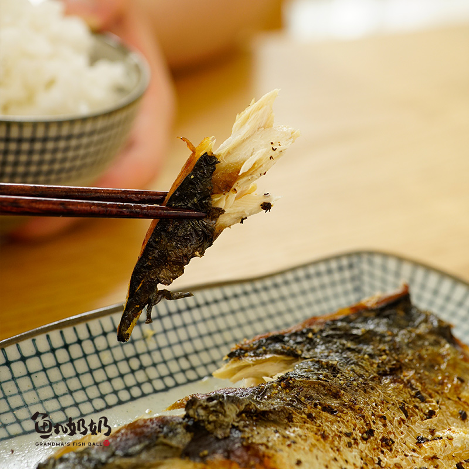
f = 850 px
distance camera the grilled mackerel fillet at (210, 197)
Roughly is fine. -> 0.21 meters
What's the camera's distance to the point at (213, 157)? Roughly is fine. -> 0.21 meters
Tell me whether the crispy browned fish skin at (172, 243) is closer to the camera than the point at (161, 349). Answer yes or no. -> yes
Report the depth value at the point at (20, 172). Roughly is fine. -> 0.26 meters
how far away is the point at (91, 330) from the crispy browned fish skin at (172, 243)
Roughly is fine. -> 0.05 meters
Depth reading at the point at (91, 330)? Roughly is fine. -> 0.24 meters
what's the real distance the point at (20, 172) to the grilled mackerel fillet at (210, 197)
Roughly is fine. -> 0.08 meters
